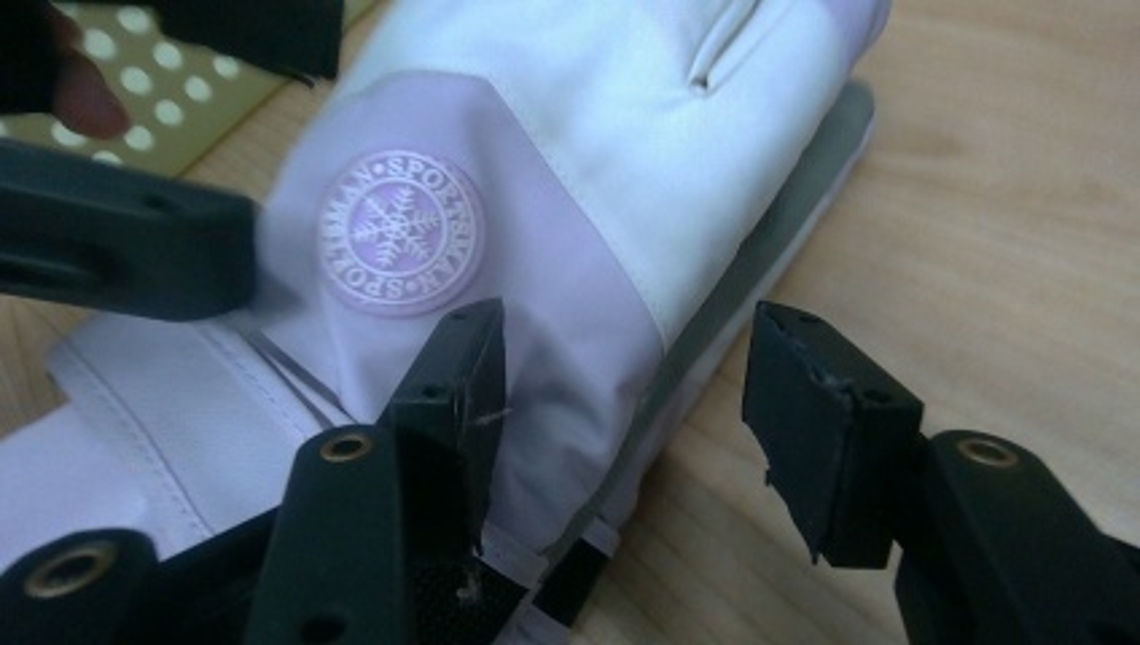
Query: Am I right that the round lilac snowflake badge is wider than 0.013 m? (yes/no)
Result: Yes
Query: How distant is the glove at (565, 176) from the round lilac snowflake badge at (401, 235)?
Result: Roughly 0.027 m in a straight line.
